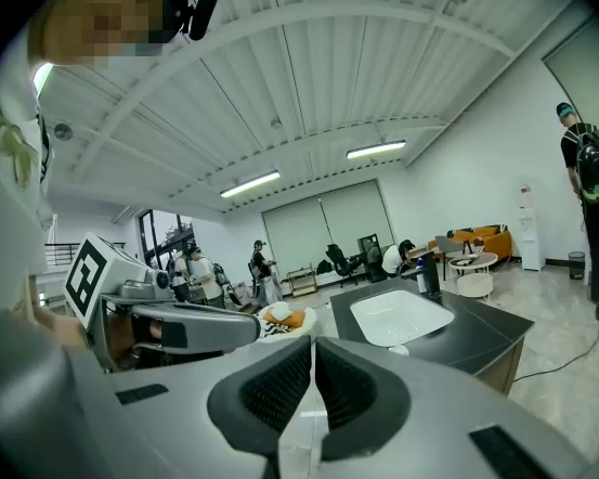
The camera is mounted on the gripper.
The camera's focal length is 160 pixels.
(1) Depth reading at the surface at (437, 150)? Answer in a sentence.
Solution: The surface at (437, 150) appears at a camera distance of 2.84 meters.
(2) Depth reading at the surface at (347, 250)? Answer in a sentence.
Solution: Along the camera's viewing axis, the surface at (347, 250) is 4.42 meters out.
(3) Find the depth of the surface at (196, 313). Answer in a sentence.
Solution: In this image, the depth of the surface at (196, 313) is roughly 0.11 meters.
